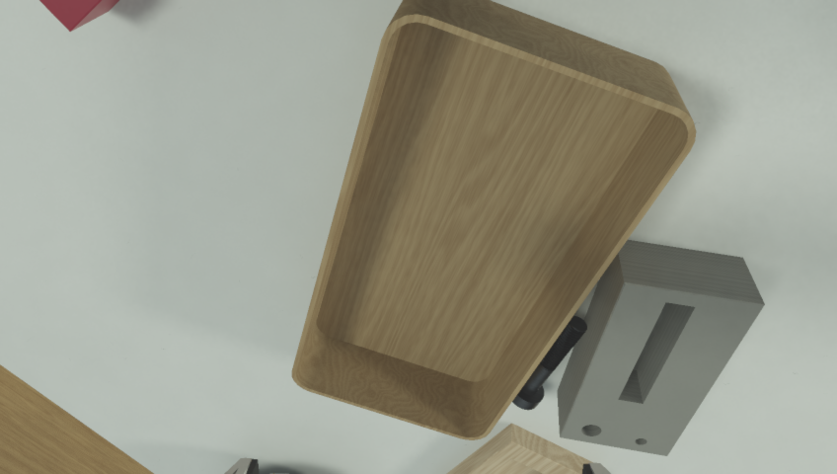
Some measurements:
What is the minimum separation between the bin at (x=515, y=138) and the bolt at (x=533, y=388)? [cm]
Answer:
0.7
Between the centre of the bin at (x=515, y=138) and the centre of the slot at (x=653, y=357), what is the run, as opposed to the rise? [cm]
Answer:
9.8
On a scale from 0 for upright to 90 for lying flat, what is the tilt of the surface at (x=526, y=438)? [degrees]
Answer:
0
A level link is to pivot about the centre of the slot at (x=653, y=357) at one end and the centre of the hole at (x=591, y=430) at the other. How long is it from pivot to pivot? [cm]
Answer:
6.1
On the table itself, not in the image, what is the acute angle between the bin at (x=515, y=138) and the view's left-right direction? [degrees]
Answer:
73
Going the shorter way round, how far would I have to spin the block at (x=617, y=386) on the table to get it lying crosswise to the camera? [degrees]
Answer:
85
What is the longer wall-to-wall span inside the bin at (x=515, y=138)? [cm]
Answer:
19.1
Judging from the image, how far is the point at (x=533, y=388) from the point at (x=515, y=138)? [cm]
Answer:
14.0
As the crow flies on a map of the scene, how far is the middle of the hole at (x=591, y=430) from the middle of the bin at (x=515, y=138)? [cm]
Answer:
12.2
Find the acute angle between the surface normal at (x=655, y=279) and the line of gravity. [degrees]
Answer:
90
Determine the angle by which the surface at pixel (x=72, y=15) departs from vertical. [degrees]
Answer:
90
